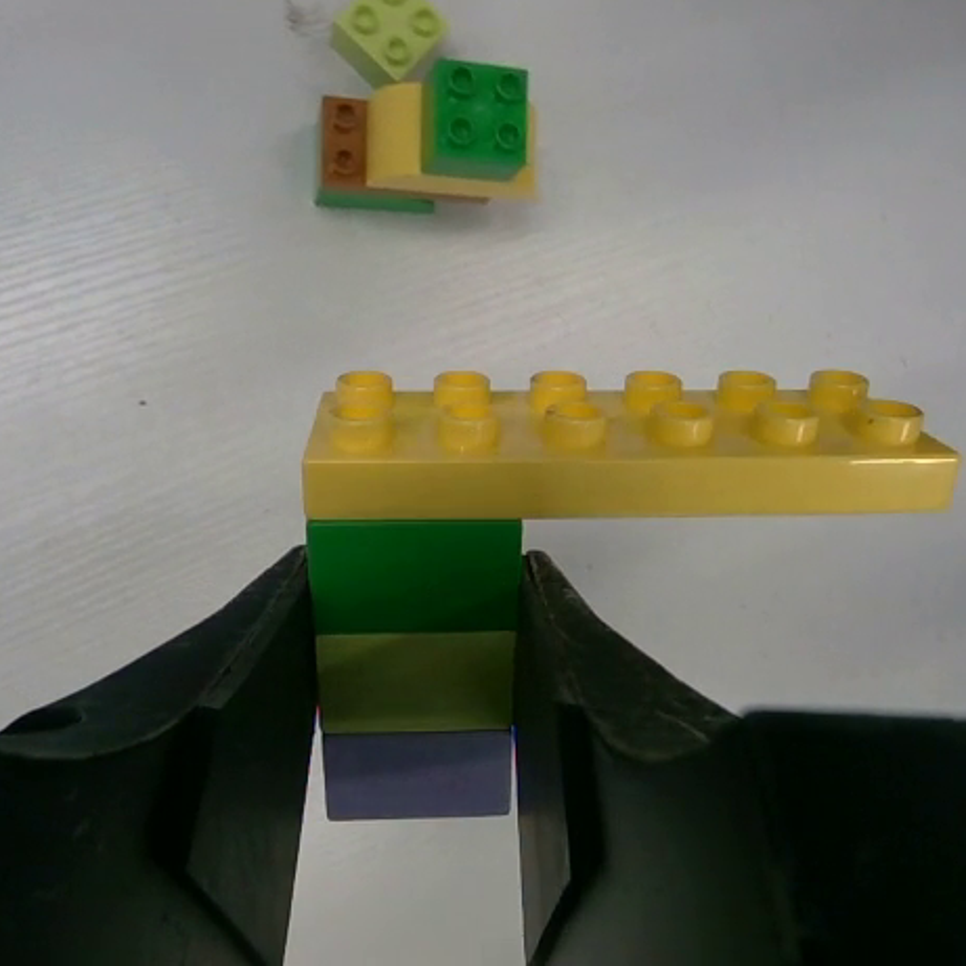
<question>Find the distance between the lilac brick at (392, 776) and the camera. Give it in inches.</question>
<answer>5 in</answer>
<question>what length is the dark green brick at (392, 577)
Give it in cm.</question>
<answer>3 cm</answer>
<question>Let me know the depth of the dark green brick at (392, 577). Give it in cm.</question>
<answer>12 cm</answer>
